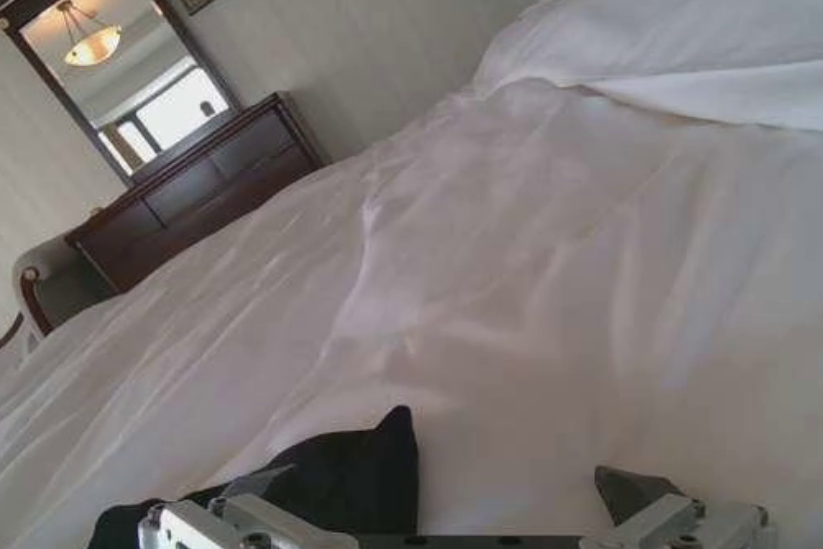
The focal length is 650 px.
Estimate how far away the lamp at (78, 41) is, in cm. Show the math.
Physical span ≈ 25.6 cm
Edge pixels: (67, 63), (94, 13)
Span in pixels = √((94 - 67)² + (63 - 13)²) = 57 px
Distance = focal length × physical span / span in pixels = 650 × 25.6 / 57 = 291.9 cm
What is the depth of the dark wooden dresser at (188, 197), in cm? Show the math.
Physical span ≈ 112.1 cm
Edge pixels: (90, 260), (301, 126)
Span in pixels = √((301 - 90)² + (260 - 126)²) = 250 px
Distance = focal length × physical span / span in pixels = 650 × 112.1 / 250 = 291.5 cm
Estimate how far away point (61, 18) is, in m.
2.886
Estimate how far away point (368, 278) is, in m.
0.439
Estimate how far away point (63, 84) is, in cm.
298.5
